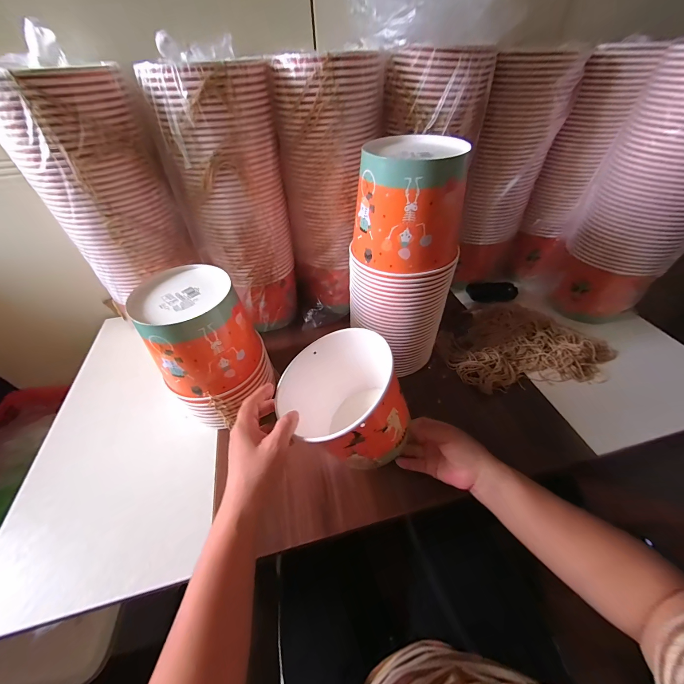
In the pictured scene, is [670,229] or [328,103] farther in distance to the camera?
[670,229]

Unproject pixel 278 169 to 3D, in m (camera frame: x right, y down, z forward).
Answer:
(-0.105, -0.284, 0.478)

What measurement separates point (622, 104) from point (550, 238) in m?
0.228

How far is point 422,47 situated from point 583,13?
436mm

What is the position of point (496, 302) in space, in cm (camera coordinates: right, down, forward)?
(35.2, -8.9, 66.2)

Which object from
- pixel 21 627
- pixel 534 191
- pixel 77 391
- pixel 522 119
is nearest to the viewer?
pixel 21 627

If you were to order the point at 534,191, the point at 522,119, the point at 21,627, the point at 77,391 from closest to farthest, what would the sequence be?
the point at 21,627, the point at 522,119, the point at 77,391, the point at 534,191

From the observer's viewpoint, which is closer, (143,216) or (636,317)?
(143,216)

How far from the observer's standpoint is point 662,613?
28.3 cm

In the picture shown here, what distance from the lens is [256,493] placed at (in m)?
0.287

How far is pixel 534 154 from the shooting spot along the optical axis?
51.0 cm

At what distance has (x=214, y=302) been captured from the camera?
0.382 meters

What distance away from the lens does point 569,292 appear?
2.117 feet

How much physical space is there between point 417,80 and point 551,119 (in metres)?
0.241

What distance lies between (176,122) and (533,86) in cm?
52.9

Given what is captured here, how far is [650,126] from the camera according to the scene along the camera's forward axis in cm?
45.4

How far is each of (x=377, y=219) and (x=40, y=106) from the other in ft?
1.347

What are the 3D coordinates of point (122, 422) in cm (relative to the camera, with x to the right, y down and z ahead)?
(-41.0, 15.1, 54.3)

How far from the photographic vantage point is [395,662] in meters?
0.364

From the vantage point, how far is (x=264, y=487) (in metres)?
0.293

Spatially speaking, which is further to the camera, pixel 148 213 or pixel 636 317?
pixel 636 317

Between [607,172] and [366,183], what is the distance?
0.493 metres

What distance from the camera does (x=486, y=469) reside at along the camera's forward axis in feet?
1.172
